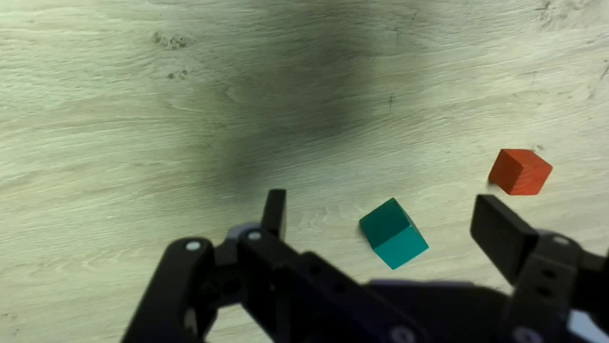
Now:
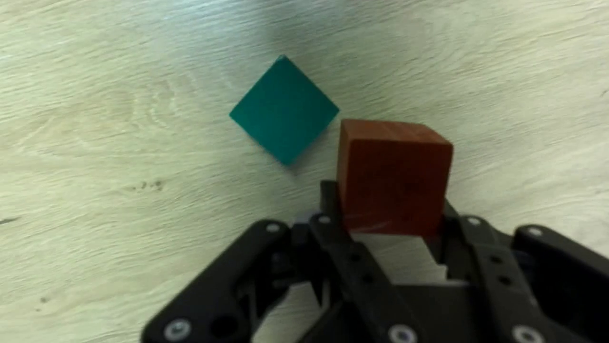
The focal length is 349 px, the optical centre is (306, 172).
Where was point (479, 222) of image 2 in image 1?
on the gripper
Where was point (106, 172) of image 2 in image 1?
hidden
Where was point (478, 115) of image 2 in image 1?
hidden
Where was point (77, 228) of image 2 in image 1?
hidden
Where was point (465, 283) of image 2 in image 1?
on the gripper
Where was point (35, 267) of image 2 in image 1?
hidden
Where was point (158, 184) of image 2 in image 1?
hidden
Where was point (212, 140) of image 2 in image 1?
[335, 238]
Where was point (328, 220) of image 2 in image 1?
on the gripper
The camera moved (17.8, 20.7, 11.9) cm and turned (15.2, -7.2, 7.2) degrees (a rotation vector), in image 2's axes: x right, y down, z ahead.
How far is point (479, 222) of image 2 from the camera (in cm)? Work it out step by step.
Match in image 1: it moves with the camera, so can't triangulate
Depth: about 12.6 cm
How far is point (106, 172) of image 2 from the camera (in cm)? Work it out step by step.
Match in image 1: hidden, so can't triangulate
Depth: about 26.6 cm
